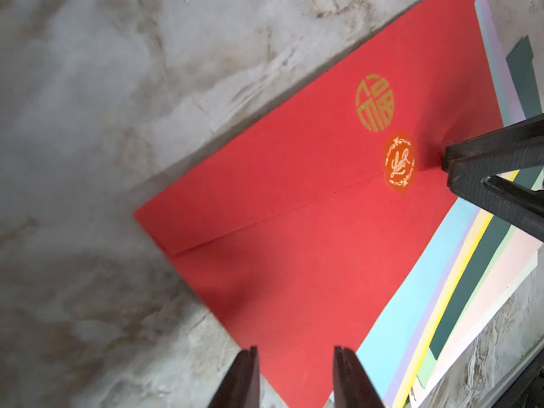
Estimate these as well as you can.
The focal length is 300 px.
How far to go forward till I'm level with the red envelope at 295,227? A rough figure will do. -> 5 centimeters more.
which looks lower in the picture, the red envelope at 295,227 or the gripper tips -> The gripper tips are lower in the picture.
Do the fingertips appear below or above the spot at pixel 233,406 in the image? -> In the image, the fingertips are above the spot at pixel 233,406.
